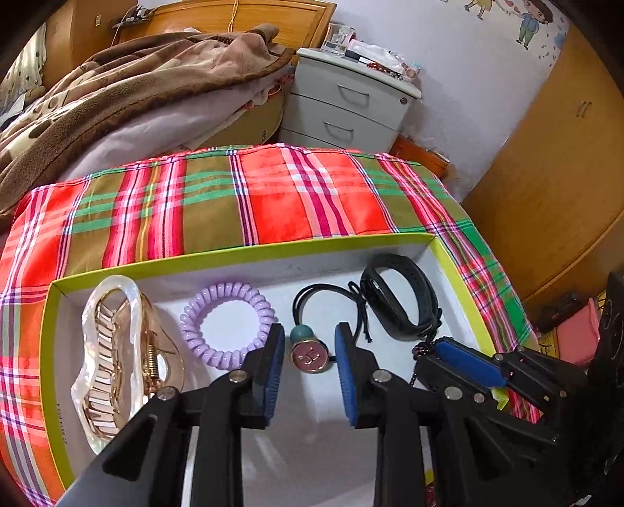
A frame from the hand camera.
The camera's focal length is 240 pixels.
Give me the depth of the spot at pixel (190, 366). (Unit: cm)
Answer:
Looks like 11.0 cm.
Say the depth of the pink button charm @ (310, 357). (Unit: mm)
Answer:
Around 123 mm.
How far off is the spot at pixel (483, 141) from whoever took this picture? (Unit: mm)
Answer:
Looks like 864 mm.
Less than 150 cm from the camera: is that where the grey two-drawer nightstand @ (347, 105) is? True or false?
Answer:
true
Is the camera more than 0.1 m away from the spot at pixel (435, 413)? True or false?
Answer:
false
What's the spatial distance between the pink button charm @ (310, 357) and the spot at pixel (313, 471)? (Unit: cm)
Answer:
Best guess: 6.7 cm.
